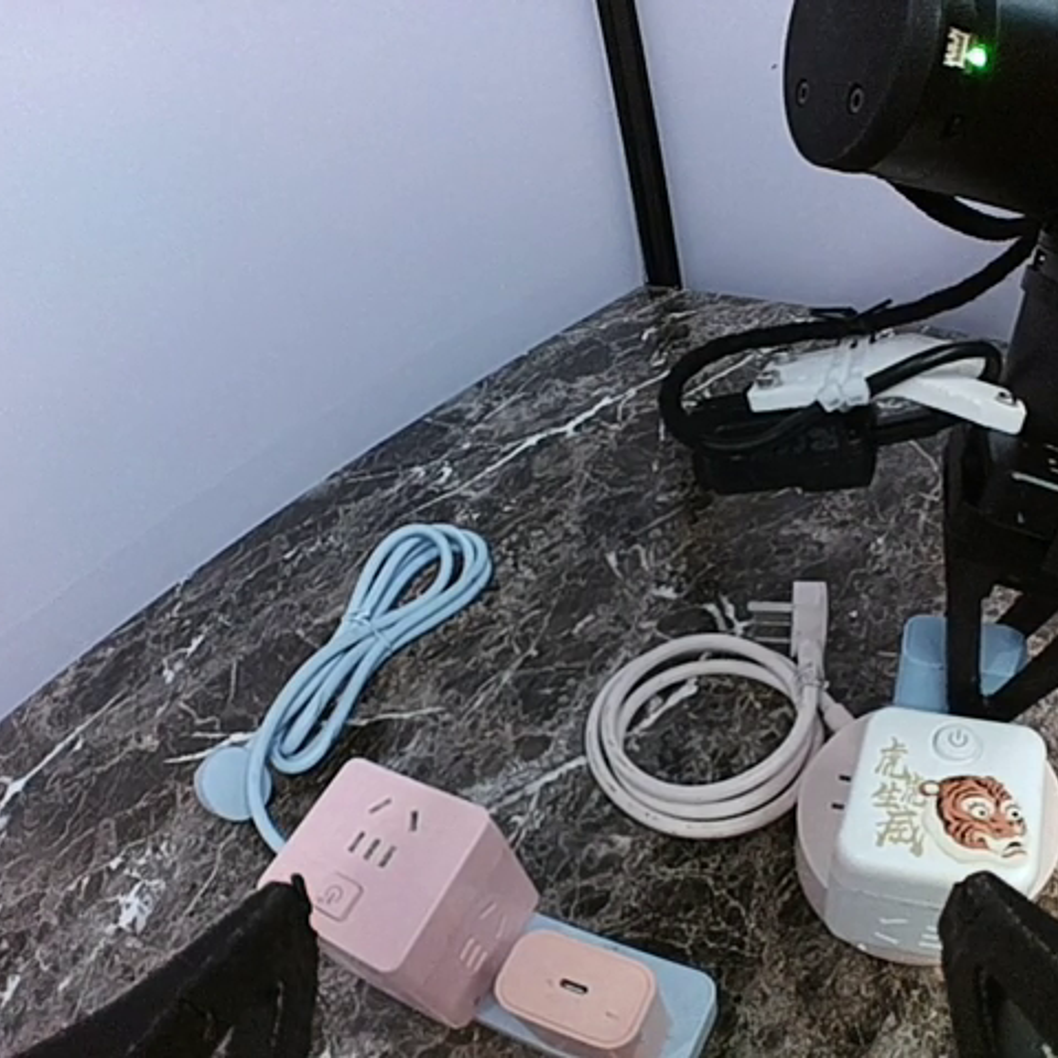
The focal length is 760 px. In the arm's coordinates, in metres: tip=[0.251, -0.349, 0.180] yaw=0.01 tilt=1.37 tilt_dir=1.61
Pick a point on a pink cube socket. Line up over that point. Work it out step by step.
Pink cube socket: pixel (397, 882)
Where the gripper would land: below the picture
Offset right in the picture ≈ -0.081 m
Offset up in the picture ≈ 0.056 m
Picture right, in the arm's axes = (cos(yaw), sin(yaw)) = (cos(0.01), sin(0.01)) = (1.000, 0.010)
Picture up, in the arm's axes = (-sin(yaw), cos(yaw)) = (-0.010, 1.000)
Move = offset right × picture right + offset up × picture up = -0.081 × (1.000, 0.010) + 0.056 × (-0.010, 1.000) = (-0.082, 0.055) m
New position = tip + move = (0.251, -0.349) + (-0.082, 0.055) = (0.169, -0.294) m
Distance to move = √((-0.082)² + 0.055²) = 0.099 m
Already lined up (within 0.02 m)? 0.099 ≥ 0.02, so no
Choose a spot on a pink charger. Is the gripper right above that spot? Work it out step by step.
Pink charger: pixel (571, 990)
Where the gripper would land: below the picture
Offset right in the picture ≈ -0.034 m
Offset up in the picture ≈ 0.029 m
Picture right, in the arm's axes = (cos(yaw), sin(yaw)) = (cos(0.01), sin(0.01)) = (1.000, 0.010)
Picture up, in the arm's axes = (-sin(yaw), cos(yaw)) = (-0.010, 1.000)
Move = offset right × picture right + offset up × picture up = -0.034 × (1.000, 0.010) + 0.029 × (-0.010, 1.000) = (-0.034, 0.029) m
New position = tip + move = (0.251, -0.349) + (-0.034, 0.029) = (0.217, -0.320) m
Distance to move = √((-0.034)² + 0.029²) = 0.045 m
Lined up (within 0.02 m)? 0.045 ≥ 0.02, so no
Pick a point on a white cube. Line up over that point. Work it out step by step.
White cube: pixel (937, 827)
Where the gripper would land: below the picture
Offset right in the picture ≈ 0.068 m
Offset up in the picture ≈ 0.055 m
Picture right, in the arm's axes = (cos(yaw), sin(yaw)) = (cos(0.01), sin(0.01)) = (1.000, 0.010)
Picture up, in the arm's axes = (-sin(yaw), cos(yaw)) = (-0.010, 1.000)
Move = offset right × picture right + offset up × picture up = 0.068 × (1.000, 0.010) + 0.055 × (-0.010, 1.000) = (0.067, 0.056) m
New position = tip + move = (0.251, -0.349) + (0.067, 0.056) = (0.318, -0.293) m
Distance to move = √(0.067² + 0.056²) = 0.087 m
Already lined up (within 0.02 m)? 0.087 ≥ 0.02, so no
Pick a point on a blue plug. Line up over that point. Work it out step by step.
Blue plug: pixel (924, 664)
Where the gripper would land: below the picture
Offset right in the picture ≈ 0.082 m
Offset up in the picture ≈ 0.119 m
Picture right, in the arm's axes = (cos(yaw), sin(yaw)) = (cos(0.01), sin(0.01)) = (1.000, 0.010)
Picture up, in the arm's axes = (-sin(yaw), cos(yaw)) = (-0.010, 1.000)
Move = offset right × picture right + offset up × picture up = 0.082 × (1.000, 0.010) + 0.119 × (-0.010, 1.000) = (0.081, 0.120) m
New position = tip + move = (0.251, -0.349) + (0.081, 0.120) = (0.332, -0.229) m
Distance to move = √(0.081² + 0.120²) = 0.145 m
Already lined up (within 0.02 m)? 0.145 ≥ 0.02, so no
